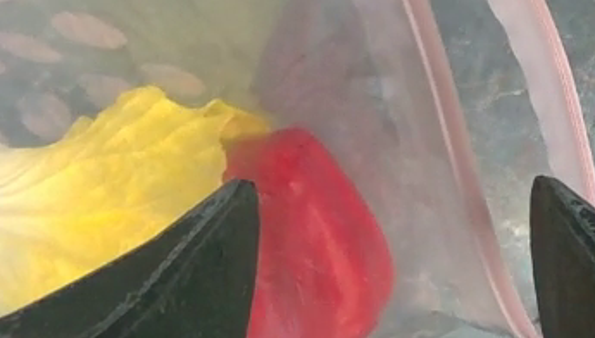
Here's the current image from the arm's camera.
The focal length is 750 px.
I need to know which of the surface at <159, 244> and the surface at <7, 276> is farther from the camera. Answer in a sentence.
Between the surface at <159, 244> and the surface at <7, 276>, the object deeper in the scene is the surface at <7, 276>.
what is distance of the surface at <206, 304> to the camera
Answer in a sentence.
From the lens, the surface at <206, 304> is about 112 mm away.
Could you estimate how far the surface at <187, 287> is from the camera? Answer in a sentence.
In this image, the depth of the surface at <187, 287> is roughly 103 mm.
